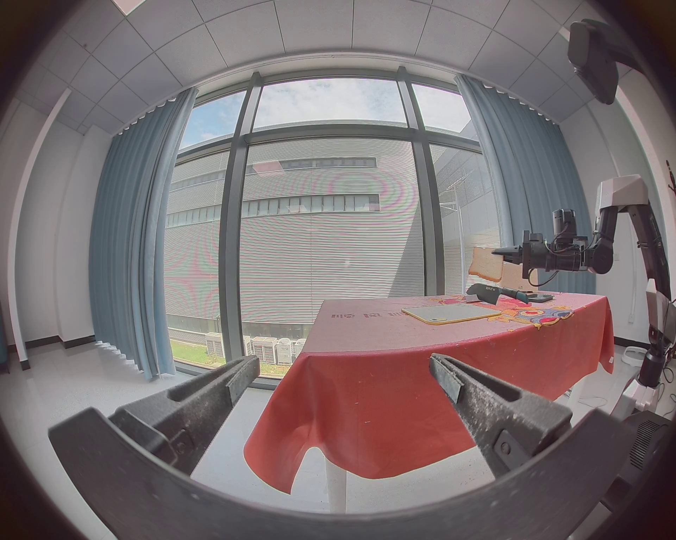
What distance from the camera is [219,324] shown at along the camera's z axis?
3.835 ft

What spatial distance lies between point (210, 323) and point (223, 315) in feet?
0.797

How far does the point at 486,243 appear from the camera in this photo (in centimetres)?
118.1

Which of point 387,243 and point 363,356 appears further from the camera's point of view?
point 387,243

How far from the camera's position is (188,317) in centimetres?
117.3

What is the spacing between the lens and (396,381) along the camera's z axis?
9.11 inches

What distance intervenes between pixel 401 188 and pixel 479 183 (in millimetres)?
704

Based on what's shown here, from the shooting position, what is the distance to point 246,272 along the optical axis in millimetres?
1209

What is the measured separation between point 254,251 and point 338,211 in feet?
2.086

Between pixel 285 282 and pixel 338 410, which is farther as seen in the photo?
pixel 285 282

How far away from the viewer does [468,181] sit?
1.187 meters

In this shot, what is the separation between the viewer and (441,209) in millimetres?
1196

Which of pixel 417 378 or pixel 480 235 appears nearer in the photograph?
pixel 417 378

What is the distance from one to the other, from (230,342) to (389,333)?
3.795 ft

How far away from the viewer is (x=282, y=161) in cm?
120.6

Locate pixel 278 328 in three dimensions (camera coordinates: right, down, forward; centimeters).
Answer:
(-40.5, 42.5, 120.8)

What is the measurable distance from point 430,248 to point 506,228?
0.582m

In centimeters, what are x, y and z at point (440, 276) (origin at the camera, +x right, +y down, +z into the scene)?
(65.5, 5.5, 107.5)

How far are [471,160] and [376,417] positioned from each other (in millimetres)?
1804

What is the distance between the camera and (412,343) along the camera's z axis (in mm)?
266

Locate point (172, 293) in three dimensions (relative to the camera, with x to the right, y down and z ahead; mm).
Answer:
(-1322, 212, 1170)
